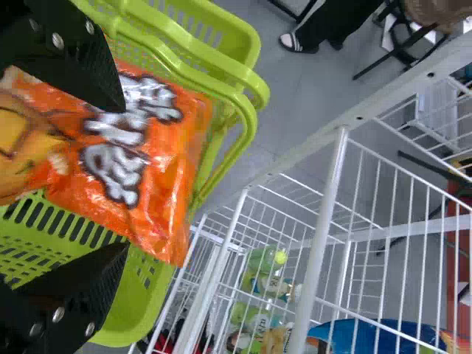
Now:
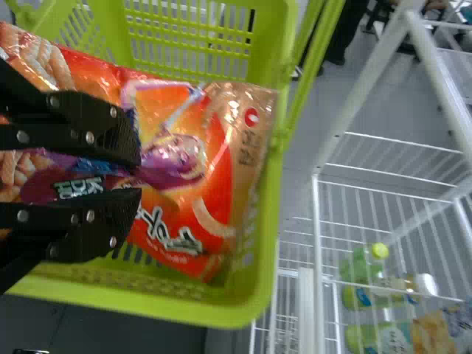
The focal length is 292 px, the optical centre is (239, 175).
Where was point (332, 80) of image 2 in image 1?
[322, 62]
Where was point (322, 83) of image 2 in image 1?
[312, 63]
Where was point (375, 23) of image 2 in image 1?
[388, 16]
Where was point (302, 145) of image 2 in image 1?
[268, 120]
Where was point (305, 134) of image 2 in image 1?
[275, 110]
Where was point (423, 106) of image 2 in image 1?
[390, 119]
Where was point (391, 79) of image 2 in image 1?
[375, 82]
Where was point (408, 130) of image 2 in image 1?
[367, 138]
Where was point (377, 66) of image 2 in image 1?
[312, 147]
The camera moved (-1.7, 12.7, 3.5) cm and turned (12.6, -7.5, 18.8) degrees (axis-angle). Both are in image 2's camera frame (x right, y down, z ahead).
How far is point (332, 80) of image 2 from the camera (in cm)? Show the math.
Match in image 1: (322, 62)
Lens distortion: small
With the camera's turn undone = (322, 62) rotated by (-12.6, 7.5, -18.8) degrees = (327, 102)
Parallax in y = 102 - 80 = 22 px
Pixels from centre = 102 - 175 = -73 px
Depth = (focal length * move down - pixels from centre * move ahead) / parallax = (292 * 12.7 - (-73) * 3.5) / 22 = (3708.4 - (-255.5)) / 22 = 3963.9 / 22 = 180.2 cm
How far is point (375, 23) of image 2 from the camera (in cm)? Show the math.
Match in image 1: (388, 16)
Lens distortion: small
With the camera's turn undone = (388, 16) rotated by (-12.6, 7.5, -18.8) degrees = (371, 41)
Parallax in y = 41 - 23 = 18 px
Pixels from centre = 41 - 175 = -134 px
Depth = (focal length * move down - pixels from centre * move ahead) / parallax = (292 * 12.7 - (-134) * 3.5) / 18 = (3708.4 - (-469)) / 18 = 4177.4 / 18 = 232.1 cm
